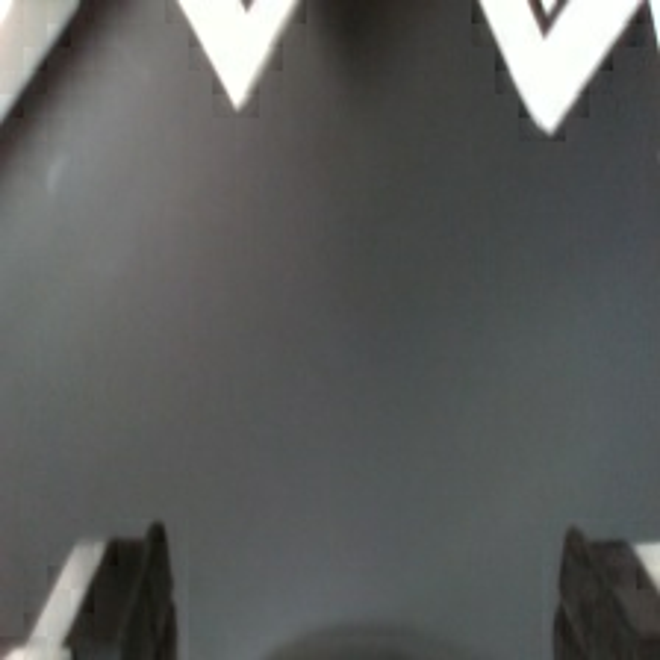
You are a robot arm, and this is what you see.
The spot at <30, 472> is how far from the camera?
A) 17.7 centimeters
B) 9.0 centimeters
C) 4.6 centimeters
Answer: A
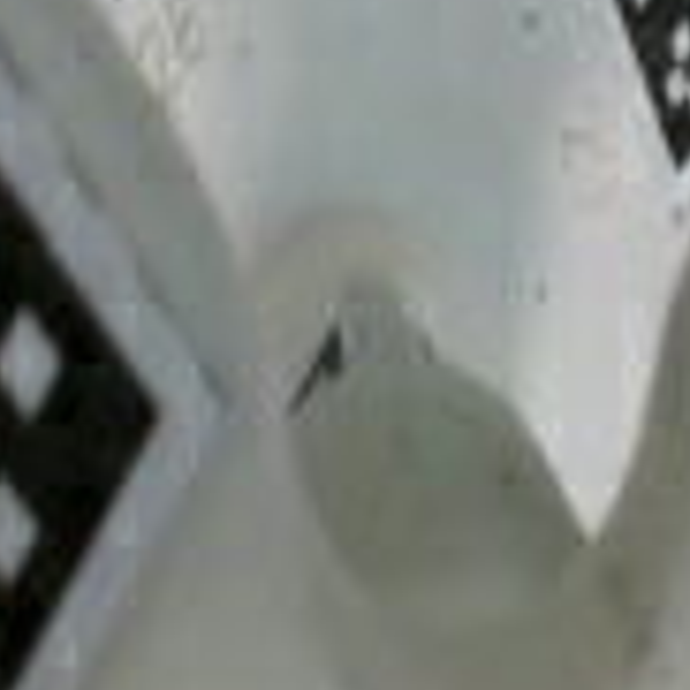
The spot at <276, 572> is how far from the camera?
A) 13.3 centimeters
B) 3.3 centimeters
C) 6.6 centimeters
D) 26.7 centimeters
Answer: C
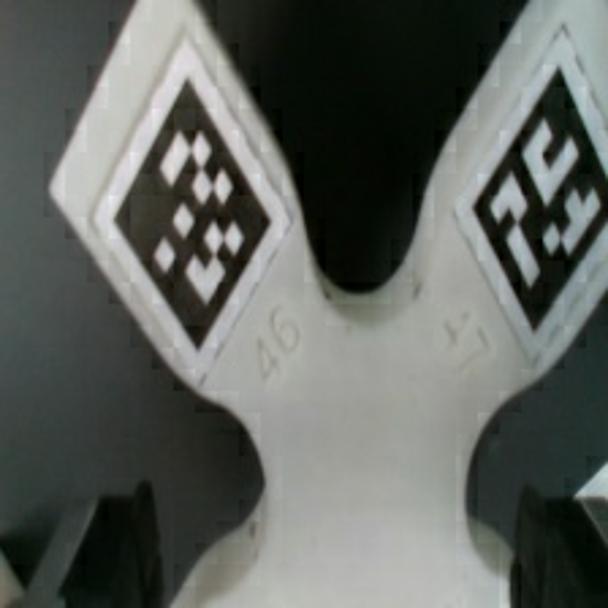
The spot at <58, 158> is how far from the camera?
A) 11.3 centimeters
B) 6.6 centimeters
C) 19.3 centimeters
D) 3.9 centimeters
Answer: A
